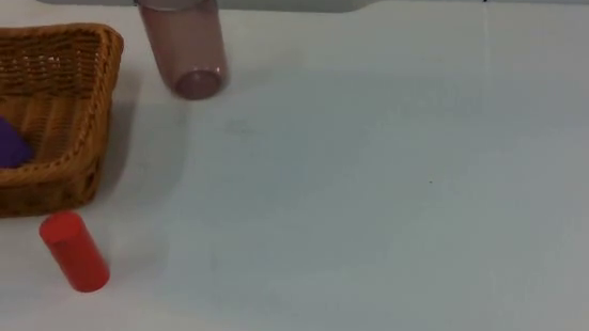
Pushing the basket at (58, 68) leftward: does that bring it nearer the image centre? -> no
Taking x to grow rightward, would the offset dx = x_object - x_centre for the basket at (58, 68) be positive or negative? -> negative
